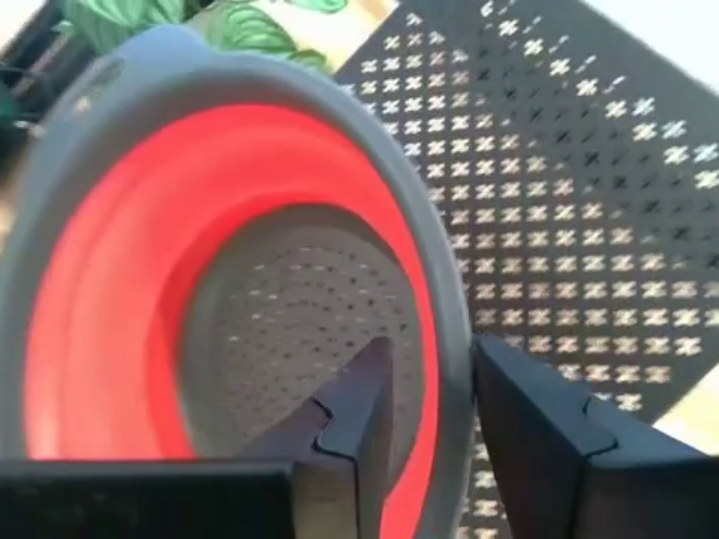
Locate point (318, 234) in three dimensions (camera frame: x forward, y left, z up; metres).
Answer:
(0.194, 0.016, 0.014)

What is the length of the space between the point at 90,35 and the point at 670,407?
434 millimetres

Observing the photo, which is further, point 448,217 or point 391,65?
point 391,65

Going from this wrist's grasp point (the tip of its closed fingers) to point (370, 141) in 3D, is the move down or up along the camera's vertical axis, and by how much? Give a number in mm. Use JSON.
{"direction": "up", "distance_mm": 50}

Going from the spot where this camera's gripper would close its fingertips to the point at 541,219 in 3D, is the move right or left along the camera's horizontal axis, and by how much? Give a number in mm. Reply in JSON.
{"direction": "right", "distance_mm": 61}

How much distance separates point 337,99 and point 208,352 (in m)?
0.131

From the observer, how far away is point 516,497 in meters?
0.079

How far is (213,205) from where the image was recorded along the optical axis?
0.197m

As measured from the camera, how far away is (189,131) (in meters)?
0.175

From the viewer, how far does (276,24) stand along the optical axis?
354mm

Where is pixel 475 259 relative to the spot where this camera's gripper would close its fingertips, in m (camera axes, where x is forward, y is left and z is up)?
(0.104, -0.033, 0.023)

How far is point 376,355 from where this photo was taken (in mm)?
92

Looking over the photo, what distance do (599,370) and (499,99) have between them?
5.02 inches

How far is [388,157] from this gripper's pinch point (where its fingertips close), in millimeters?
47

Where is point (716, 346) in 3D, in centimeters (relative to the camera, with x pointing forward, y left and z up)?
(17.7, -13.9, -3.0)

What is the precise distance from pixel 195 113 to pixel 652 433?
0.162 meters

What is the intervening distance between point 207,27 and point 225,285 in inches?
9.45

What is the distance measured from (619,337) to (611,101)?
10.2 centimetres

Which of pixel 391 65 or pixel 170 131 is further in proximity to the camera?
pixel 391 65

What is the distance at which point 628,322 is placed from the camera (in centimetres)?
18.9

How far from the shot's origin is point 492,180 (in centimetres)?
21.5

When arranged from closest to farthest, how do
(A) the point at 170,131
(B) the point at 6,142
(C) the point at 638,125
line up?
1. (A) the point at 170,131
2. (C) the point at 638,125
3. (B) the point at 6,142

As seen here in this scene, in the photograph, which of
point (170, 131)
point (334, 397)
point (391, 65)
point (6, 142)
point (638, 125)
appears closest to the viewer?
point (334, 397)

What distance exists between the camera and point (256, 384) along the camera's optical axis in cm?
20.3

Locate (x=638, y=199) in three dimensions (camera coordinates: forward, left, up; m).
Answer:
(0.194, -0.117, 0.029)

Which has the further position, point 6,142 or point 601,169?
point 6,142

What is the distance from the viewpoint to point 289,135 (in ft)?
0.540
